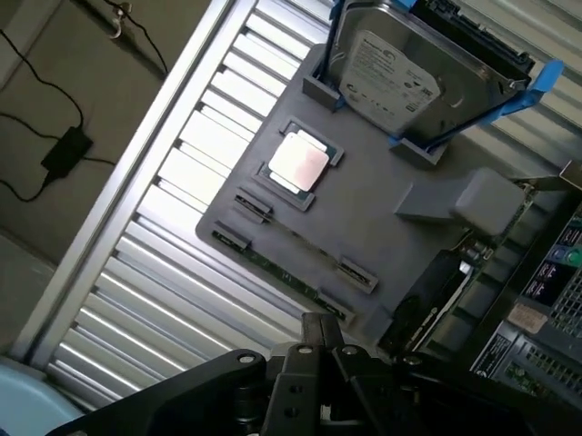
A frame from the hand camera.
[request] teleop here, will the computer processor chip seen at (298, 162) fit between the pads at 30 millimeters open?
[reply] Nope.
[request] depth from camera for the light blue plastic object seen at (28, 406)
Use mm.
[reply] 299 millimeters.
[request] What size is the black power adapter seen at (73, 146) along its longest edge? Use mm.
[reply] 183 millimeters.
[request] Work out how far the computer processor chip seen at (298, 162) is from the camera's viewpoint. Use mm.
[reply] 307 millimeters.
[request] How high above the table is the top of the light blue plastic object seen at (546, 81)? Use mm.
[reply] 167 millimeters.
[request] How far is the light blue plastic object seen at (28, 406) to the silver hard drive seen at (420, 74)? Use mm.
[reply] 393 millimeters.
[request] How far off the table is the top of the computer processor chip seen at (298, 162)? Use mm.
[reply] 22 millimeters.
